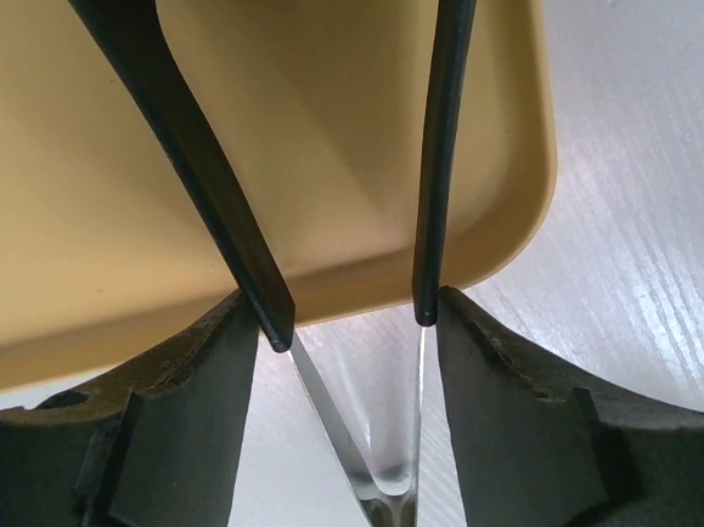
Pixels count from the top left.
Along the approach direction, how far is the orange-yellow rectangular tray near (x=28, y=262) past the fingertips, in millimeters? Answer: 14 mm or so.
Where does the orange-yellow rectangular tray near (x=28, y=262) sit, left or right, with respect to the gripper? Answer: My answer: left.
